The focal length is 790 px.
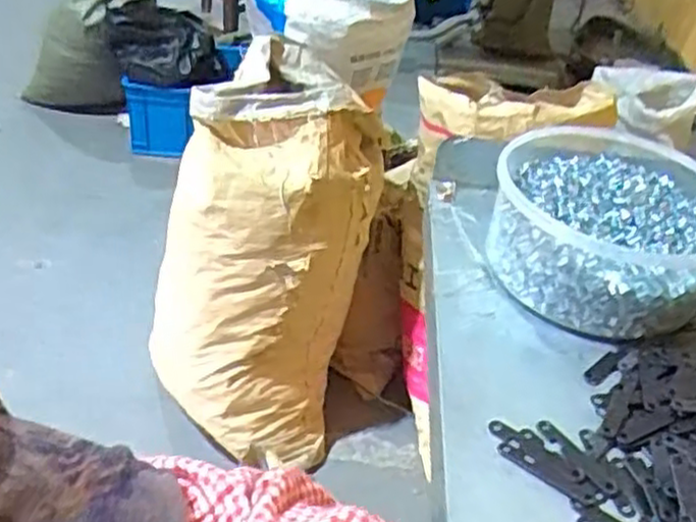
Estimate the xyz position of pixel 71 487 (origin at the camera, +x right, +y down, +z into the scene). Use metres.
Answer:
(-0.081, 0.067, 0.235)

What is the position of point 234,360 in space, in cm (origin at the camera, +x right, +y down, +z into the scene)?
(-18.3, 16.1, 128.6)

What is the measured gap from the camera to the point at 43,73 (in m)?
2.28

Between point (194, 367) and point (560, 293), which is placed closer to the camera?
point (560, 293)

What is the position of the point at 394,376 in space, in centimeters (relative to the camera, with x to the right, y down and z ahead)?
(9.3, 22.9, 156.4)

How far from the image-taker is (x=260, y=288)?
123.4 centimetres

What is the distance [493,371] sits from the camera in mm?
437

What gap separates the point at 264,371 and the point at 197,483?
1.04 m

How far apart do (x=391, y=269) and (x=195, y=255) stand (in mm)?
447

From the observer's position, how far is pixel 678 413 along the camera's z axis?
0.41m

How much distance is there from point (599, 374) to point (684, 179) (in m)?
0.19

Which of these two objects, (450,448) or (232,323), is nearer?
(450,448)

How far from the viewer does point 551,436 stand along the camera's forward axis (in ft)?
1.32

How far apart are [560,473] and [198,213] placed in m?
0.94

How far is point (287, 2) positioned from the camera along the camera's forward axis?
150.5 centimetres

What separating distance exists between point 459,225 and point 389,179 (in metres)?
1.03

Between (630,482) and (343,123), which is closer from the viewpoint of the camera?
(630,482)

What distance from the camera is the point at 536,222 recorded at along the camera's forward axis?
1.587 feet

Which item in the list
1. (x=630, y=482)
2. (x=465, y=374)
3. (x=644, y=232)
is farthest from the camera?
(x=644, y=232)

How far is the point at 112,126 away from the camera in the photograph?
2.45 m

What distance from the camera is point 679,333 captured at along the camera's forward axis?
0.48 m

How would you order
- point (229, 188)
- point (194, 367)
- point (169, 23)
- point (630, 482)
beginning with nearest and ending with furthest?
point (630, 482) → point (229, 188) → point (194, 367) → point (169, 23)

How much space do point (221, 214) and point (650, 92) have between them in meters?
1.54
